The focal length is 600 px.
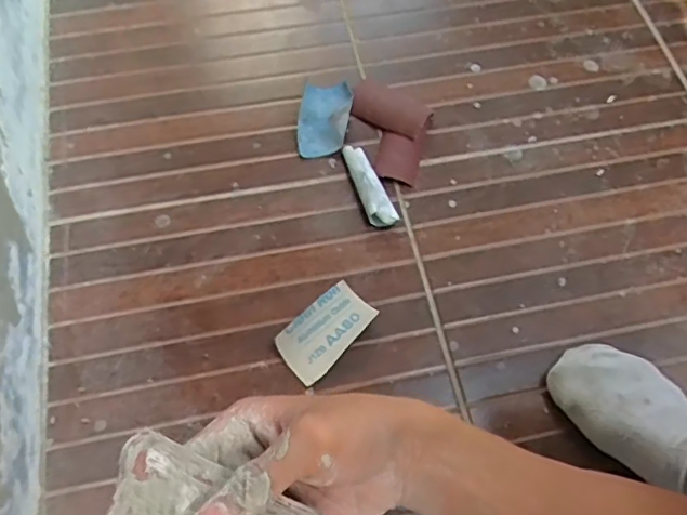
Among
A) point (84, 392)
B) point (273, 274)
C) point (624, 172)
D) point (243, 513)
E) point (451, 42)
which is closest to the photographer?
point (243, 513)

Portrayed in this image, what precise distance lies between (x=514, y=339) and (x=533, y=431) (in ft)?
0.294

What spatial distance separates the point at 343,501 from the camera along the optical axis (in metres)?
0.294

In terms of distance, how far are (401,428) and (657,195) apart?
522mm

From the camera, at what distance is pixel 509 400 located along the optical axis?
1.903ft

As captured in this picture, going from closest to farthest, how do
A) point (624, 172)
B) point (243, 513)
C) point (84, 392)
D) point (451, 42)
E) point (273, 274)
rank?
1. point (243, 513)
2. point (84, 392)
3. point (273, 274)
4. point (624, 172)
5. point (451, 42)

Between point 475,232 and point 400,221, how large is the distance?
82 millimetres

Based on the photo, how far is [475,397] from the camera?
1.913 ft

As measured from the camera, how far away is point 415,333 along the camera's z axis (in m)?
0.604

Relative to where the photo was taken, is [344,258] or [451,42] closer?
[344,258]

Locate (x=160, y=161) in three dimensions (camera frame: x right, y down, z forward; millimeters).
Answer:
(-210, -110, 692)

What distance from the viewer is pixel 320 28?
2.614ft

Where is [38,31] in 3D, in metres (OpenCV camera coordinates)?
(-0.374, -0.277, 0.741)

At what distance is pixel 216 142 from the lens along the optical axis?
70.9cm

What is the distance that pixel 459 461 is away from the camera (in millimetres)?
306

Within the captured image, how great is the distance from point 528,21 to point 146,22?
0.499m

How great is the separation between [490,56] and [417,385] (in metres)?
0.436

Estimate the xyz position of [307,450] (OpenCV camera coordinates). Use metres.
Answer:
(-0.015, 0.083, 0.259)

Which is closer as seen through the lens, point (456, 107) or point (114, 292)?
point (114, 292)

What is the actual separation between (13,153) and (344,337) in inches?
14.92

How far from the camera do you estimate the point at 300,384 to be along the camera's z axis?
578mm

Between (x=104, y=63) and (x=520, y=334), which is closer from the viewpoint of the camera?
(x=520, y=334)

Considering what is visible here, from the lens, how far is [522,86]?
0.749m
